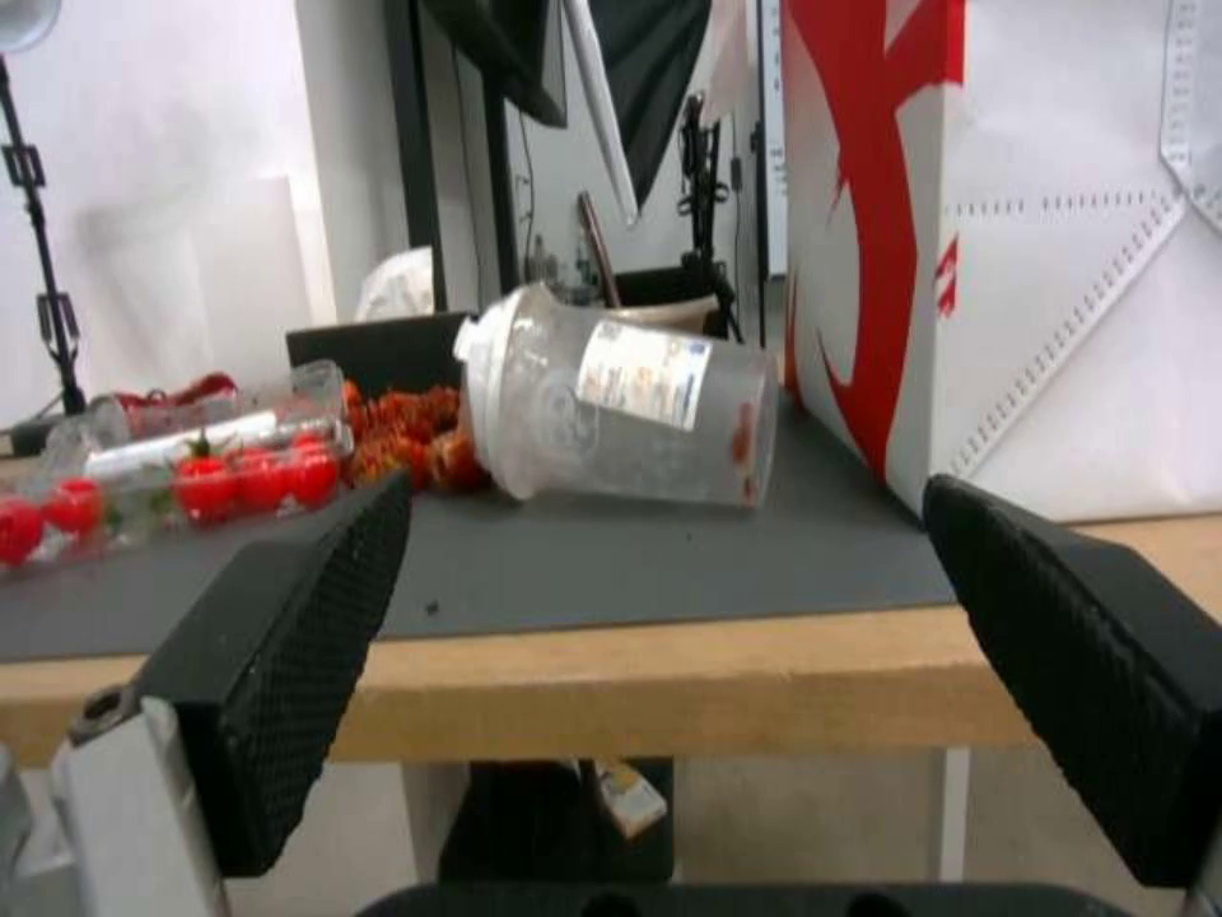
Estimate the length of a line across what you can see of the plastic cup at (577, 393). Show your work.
Physical span ≈ 16.1 cm
Edges: (465, 391), (776, 399)
Span in pixels = √((776 - 465)² + (399 - 391)²) = 311 px
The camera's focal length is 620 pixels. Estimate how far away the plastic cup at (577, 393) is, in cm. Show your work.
Depth = focal length · physical span / span in pixels = 620 · 16.1 / 311 = 32.1 cm
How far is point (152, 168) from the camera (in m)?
0.87
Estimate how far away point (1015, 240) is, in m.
0.23
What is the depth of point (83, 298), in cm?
90.9
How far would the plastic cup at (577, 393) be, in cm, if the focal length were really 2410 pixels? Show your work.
Depth = focal length · physical span / span in pixels = 2410 · 16.1 / 311 = 124.8 cm
